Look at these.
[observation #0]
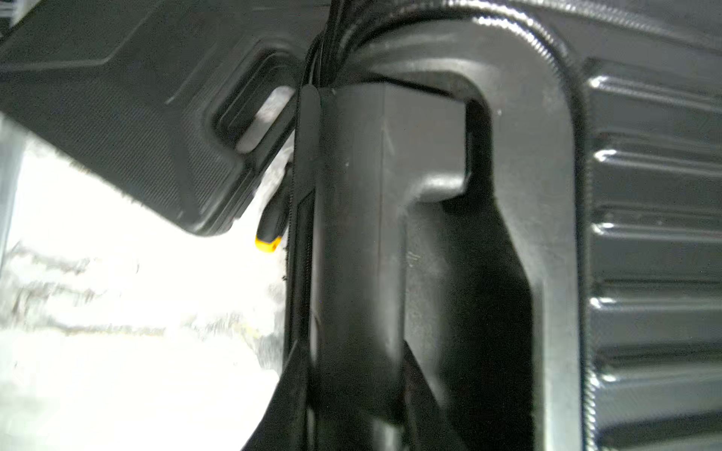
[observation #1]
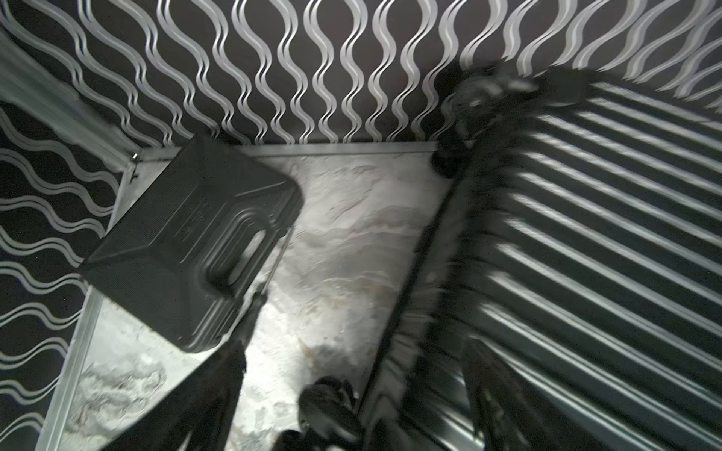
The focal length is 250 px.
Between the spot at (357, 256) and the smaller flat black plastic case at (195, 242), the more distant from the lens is the spot at (357, 256).
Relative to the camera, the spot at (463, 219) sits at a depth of 21 cm.
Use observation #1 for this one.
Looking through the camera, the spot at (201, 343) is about 28 cm away.
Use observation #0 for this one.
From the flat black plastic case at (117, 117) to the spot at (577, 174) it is 27 cm.
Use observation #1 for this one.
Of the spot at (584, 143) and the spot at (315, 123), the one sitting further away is the spot at (315, 123).
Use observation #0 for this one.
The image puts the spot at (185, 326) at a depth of 24 cm.
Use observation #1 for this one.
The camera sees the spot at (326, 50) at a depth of 33 cm.
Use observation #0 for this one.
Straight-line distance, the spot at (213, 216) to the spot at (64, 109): 12 cm.
